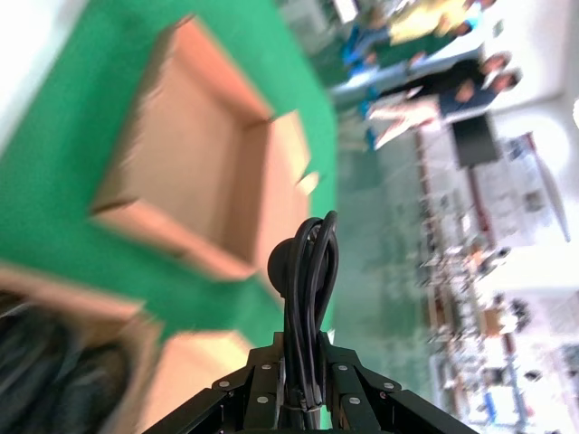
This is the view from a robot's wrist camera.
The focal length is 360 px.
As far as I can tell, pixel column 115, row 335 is 27.6 centimetres from the camera.
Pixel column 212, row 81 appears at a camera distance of 46.7 centimetres.
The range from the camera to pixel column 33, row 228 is 26.2 centimetres.
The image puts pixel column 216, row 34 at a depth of 53.8 centimetres.
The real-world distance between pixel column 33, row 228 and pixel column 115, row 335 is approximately 10.2 centimetres.
